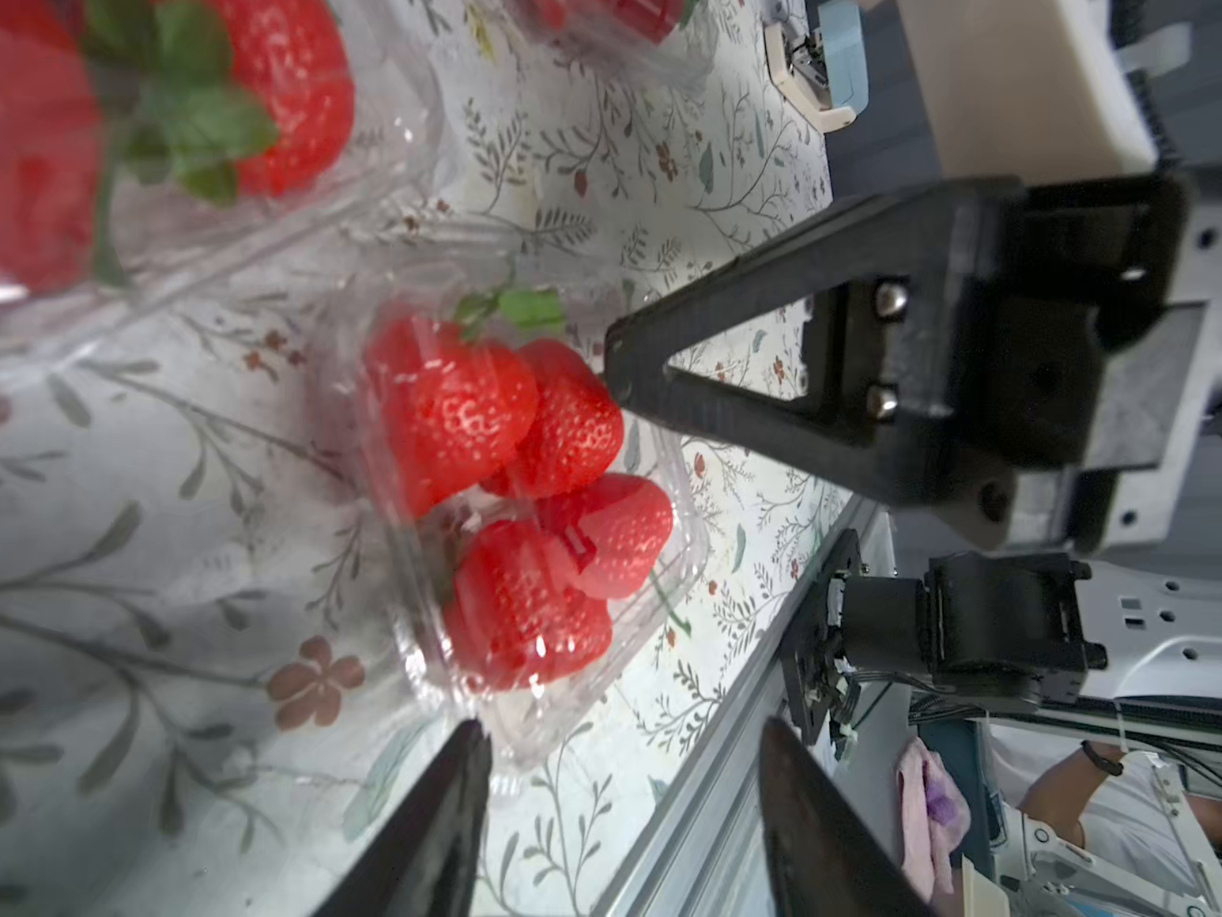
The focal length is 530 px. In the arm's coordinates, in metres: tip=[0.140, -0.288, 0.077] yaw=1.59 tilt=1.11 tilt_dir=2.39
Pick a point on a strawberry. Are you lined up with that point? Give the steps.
Strawberry: at (612, 523)
Where the gripper would land if lowered straight down: (409, 698)
Error right in the picture ≈ 0.030 m
Error up in the picture ≈ 0.040 m
Picture right, in the arm's axes = (cos(yaw), sin(yaw)) = (cos(1.59), sin(1.59)) = (-0.019, 1.000)
Picture up, in the arm's axes = (-sin(yaw), cos(yaw)) = (-1.000, -0.019)
Move = error right × picture right + error up × picture up = 0.030 × (-0.019, 1.000) + 0.040 × (-1.000, -0.019) = (-0.041, 0.029) m
Target = tip + move = (0.140, -0.288) + (-0.041, 0.029) = (0.099, -0.259) m
Length of the move = √((-0.041)² + 0.029²) = 0.050 m
Lined up (within 0.02 m)? 0.050 ≥ 0.02, so no
